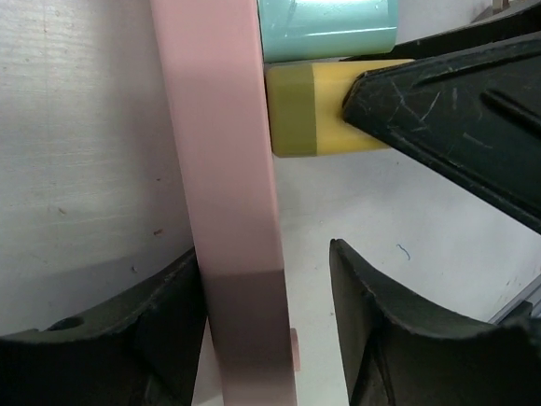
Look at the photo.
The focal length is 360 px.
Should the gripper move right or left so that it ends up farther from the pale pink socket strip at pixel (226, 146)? right
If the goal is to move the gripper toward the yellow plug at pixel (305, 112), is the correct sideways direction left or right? right
